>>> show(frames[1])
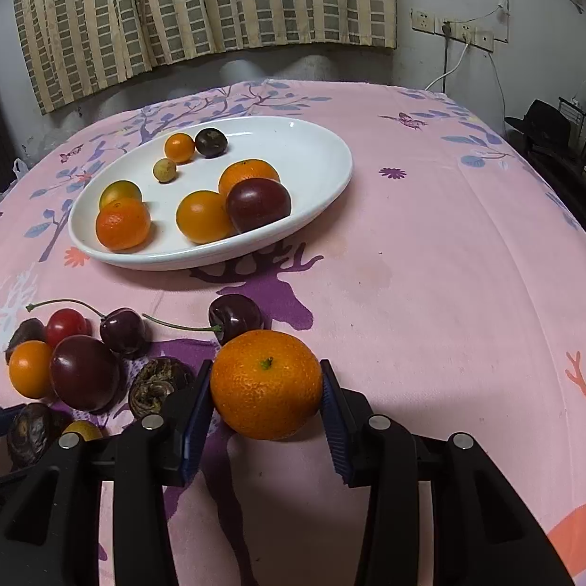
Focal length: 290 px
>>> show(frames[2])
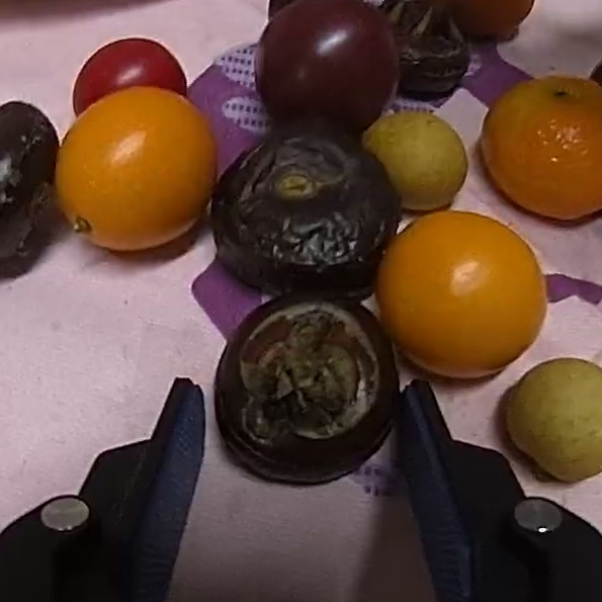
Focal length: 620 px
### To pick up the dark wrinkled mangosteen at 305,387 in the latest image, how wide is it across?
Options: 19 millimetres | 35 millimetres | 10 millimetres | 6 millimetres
35 millimetres

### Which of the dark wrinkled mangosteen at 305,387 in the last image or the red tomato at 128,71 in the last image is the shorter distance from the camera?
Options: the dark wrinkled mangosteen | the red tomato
the dark wrinkled mangosteen

